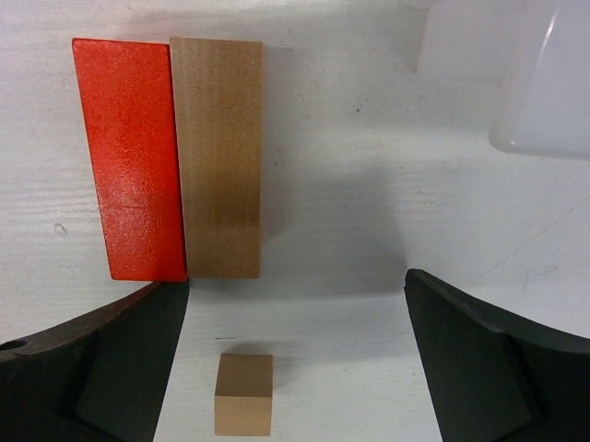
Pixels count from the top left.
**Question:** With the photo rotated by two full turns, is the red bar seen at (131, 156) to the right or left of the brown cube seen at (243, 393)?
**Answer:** Left

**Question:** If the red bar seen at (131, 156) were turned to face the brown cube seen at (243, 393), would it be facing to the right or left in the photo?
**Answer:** Right

